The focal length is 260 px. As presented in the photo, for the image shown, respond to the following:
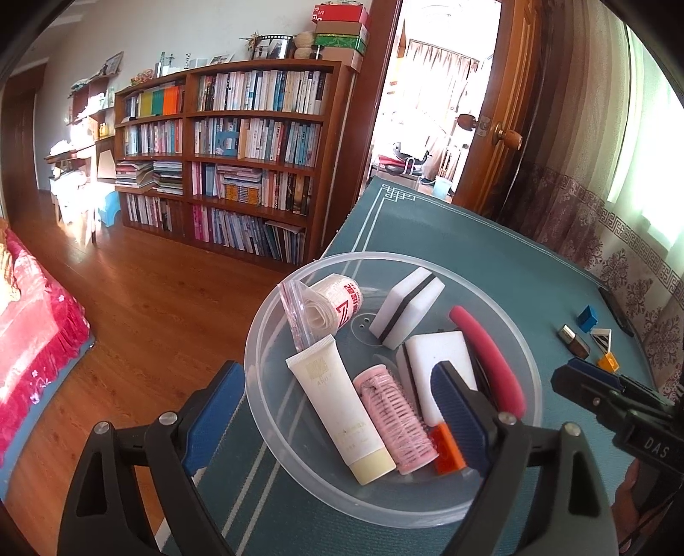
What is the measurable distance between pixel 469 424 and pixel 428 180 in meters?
3.796

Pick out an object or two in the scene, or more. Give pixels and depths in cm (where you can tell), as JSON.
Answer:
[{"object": "open doorway", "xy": [428, 107], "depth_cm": 296.8}, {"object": "cream tube", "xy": [338, 406], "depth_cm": 14.0}, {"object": "clear bag", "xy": [338, 300]}, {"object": "clear plastic bowl", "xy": [274, 411]}, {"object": "orange block", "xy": [447, 447], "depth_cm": 12.2}, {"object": "pink hair roller", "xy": [393, 419], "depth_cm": 13.5}]

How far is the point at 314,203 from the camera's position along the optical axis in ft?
3.796

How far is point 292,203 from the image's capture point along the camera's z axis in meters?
1.225

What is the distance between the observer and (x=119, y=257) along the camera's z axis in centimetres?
124.9

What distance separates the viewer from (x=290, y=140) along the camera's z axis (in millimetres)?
1041

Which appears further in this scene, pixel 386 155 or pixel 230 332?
pixel 386 155

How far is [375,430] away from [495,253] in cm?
39.0

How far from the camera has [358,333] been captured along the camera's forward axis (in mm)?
211

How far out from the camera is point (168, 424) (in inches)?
2.45

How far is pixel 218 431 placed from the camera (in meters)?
0.079

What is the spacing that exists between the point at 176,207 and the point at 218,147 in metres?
0.508

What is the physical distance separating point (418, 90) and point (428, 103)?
25.1cm

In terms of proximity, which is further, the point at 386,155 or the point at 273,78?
the point at 386,155

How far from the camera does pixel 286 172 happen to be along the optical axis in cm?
110.5

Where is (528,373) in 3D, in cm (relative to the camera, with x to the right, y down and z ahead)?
(15.6, 6.6, 16.5)

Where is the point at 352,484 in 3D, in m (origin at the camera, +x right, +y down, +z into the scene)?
(0.008, 0.109, 0.121)

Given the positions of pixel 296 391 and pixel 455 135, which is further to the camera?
pixel 455 135
